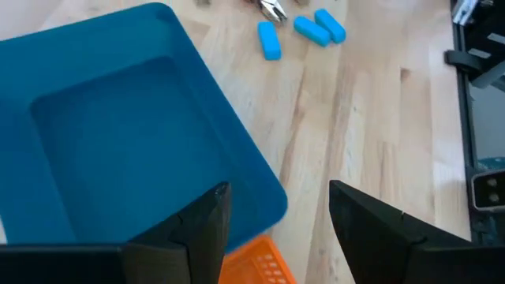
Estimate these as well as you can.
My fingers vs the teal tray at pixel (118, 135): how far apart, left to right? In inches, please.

Best guess: 6.2 in left.

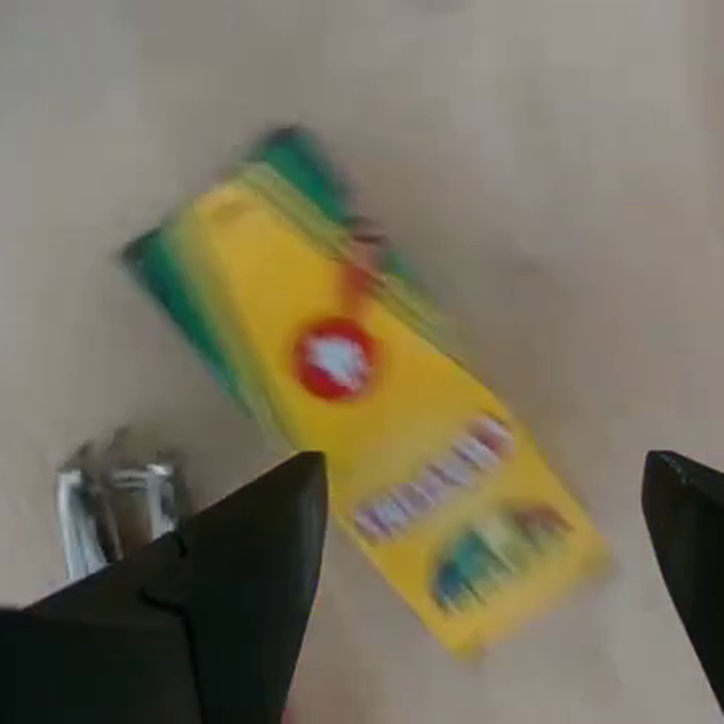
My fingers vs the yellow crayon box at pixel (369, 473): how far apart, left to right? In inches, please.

Best guess: 0.8 in left.

